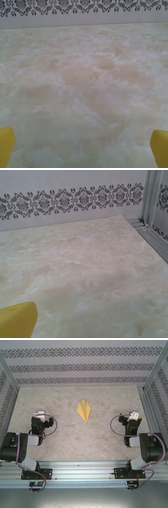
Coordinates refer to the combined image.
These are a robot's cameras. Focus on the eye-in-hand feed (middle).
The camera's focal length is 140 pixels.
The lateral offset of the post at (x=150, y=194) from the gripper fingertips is 13.9 centimetres to the right.
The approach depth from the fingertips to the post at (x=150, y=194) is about 38.4 centimetres.
